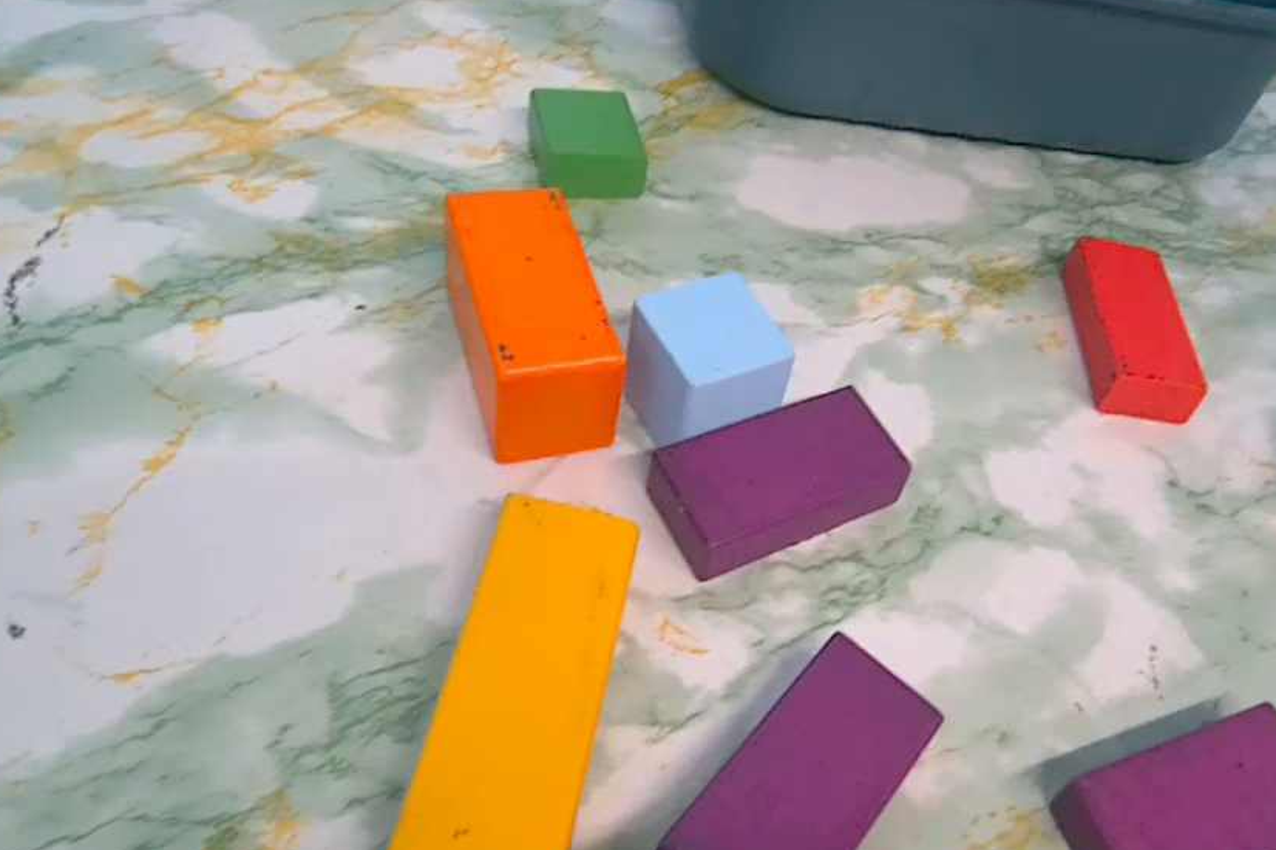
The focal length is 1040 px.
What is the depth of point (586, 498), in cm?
25.0
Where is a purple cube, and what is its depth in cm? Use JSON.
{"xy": [1213, 804], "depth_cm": 22.4}
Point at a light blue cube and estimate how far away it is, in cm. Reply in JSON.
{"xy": [708, 346], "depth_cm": 24.7}
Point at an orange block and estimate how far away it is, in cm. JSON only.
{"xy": [533, 320], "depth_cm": 23.8}
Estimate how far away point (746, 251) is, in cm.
31.8
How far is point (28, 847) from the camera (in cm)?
17.7
